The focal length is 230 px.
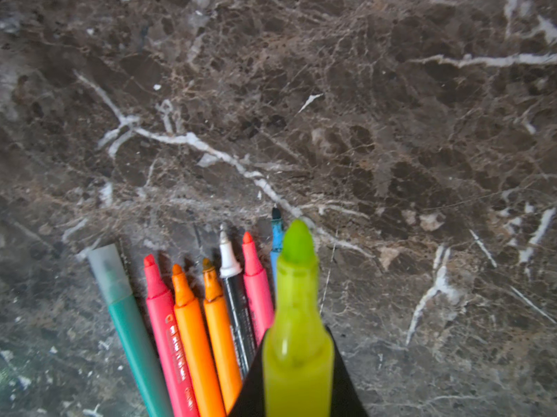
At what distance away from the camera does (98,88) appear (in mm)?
167

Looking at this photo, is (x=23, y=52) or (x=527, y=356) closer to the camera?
(x=527, y=356)

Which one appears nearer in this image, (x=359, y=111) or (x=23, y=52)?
(x=359, y=111)

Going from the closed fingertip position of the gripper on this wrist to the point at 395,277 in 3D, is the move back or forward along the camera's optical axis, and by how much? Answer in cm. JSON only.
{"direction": "forward", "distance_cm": 6.0}

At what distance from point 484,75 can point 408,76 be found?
1.89 inches

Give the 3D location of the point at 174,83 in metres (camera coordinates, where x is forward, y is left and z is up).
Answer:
(0.161, 0.068, 0.078)

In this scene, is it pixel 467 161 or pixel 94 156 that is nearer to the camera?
pixel 467 161

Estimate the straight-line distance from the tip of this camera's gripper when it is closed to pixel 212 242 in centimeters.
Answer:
9.5

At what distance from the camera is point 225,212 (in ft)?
0.541

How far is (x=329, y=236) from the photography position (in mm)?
158

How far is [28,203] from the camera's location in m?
0.180

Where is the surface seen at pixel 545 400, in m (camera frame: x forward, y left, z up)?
(0.151, -0.189, -0.127)

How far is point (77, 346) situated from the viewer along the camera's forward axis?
186 millimetres

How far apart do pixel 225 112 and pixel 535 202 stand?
0.213 metres

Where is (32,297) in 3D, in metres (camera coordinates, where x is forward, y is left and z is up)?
(0.186, 0.179, -0.061)

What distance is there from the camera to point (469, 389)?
0.156m

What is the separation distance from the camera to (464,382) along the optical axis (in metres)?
0.156

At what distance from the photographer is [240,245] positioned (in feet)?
0.544

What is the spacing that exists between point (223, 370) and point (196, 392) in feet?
0.085

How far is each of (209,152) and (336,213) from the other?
0.094 meters

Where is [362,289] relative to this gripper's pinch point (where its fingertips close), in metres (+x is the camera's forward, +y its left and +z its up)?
(0.064, -0.051, -0.002)

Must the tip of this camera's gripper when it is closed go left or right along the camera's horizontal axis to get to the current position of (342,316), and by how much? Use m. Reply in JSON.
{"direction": "right", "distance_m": 0.037}

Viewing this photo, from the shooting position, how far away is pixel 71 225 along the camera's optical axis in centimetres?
17.8

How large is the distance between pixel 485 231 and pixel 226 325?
18.4cm

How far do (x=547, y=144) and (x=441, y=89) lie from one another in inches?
3.02
